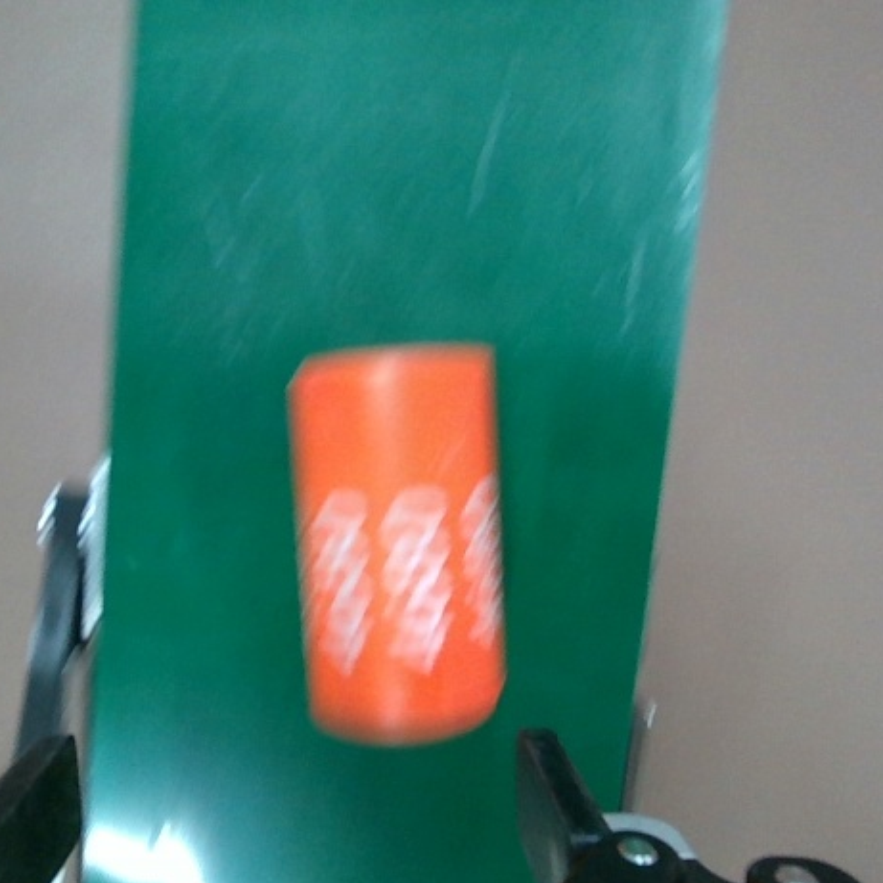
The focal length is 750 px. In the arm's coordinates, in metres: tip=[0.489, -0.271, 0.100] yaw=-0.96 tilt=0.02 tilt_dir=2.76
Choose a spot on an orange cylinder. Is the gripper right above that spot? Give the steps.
Orange cylinder: at (397, 541)
Where the gripper would land: (312, 691)
Gap right in the image: about 0.022 m
Gap up in the image: about 0.043 m
Image right, in the arm's axes = (cos(yaw), sin(yaw)) = (cos(-0.96), sin(-0.96)) = (0.574, -0.819)
Image up, in the arm's axes = (-sin(yaw), cos(yaw)) = (0.819, 0.574)
Move = gap right * image right + gap up * image up = 0.022 * (0.574, -0.819) + 0.043 * (0.819, 0.574) = (0.048, 0.007) m
Goal = tip + move = (0.489, -0.271) + (0.048, 0.007) = (0.537, -0.264) m
Length of the move = sqrt(0.048^2 + 0.007^2) = 0.049 m
Lined up (within 0.02 m)? 0.049 >= 0.02, so no
